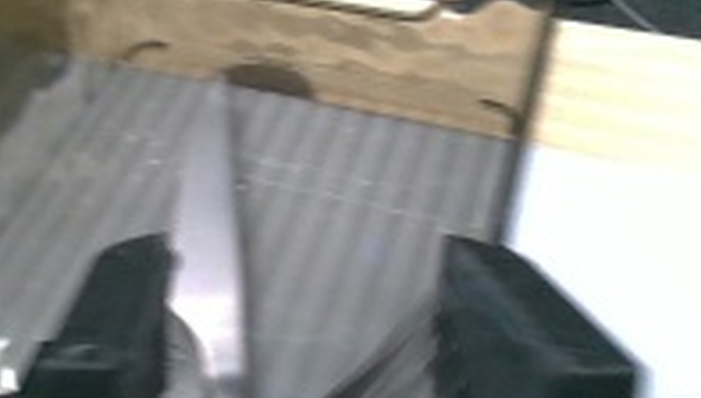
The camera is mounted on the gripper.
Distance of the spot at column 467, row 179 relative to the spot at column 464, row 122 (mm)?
~26 millimetres

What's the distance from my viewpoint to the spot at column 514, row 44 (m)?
~0.260 metres

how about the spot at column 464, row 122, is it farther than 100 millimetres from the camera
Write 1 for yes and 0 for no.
1

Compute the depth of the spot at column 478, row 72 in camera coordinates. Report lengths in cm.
~26.9 centimetres

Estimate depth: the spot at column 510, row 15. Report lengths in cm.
~25.3 centimetres

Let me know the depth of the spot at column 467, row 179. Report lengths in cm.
~25.7 centimetres

